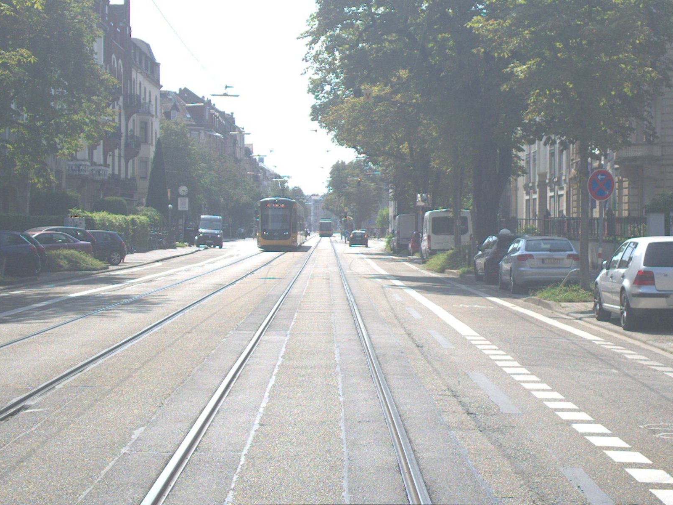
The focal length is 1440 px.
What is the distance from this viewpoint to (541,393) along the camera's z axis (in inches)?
528

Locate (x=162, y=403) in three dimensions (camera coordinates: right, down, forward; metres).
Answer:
(-1.45, 1.25, 12.03)

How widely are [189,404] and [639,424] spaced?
12.1 feet

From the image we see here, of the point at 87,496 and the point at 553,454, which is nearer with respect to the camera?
the point at 87,496

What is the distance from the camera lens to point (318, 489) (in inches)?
325

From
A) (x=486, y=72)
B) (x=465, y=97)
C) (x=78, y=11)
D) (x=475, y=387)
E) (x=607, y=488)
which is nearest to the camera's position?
(x=607, y=488)

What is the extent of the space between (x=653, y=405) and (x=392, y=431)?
325cm

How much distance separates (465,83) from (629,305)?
80.4 feet

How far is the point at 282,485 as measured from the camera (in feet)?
27.3

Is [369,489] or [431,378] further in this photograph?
[431,378]

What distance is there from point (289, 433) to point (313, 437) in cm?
20

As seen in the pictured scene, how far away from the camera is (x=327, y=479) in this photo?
8.56 metres

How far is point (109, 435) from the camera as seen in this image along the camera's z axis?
10.2 meters

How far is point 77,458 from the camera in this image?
366 inches

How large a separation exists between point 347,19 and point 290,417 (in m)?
34.3

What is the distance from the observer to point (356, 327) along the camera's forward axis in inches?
842

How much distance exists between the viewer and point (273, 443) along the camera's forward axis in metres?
9.95

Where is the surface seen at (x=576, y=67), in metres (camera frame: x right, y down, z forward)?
(4.86, -3.72, 29.12)

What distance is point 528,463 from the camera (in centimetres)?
935

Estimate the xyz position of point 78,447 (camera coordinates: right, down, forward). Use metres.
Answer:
(-1.73, 1.29, 9.65)

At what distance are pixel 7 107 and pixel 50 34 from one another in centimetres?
261

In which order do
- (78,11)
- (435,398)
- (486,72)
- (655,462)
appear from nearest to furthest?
(655,462) → (435,398) → (486,72) → (78,11)

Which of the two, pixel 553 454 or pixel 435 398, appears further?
pixel 435 398
